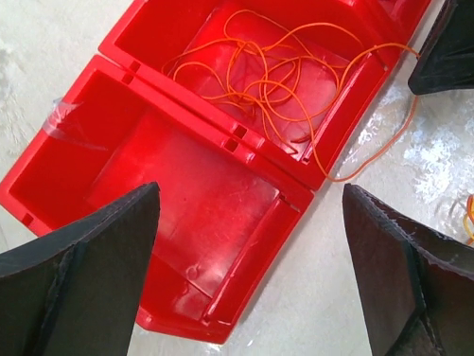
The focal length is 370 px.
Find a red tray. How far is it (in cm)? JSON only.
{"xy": [115, 137], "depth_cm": 30.9}
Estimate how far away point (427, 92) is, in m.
0.248
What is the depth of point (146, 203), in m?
0.130
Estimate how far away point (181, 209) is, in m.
0.301
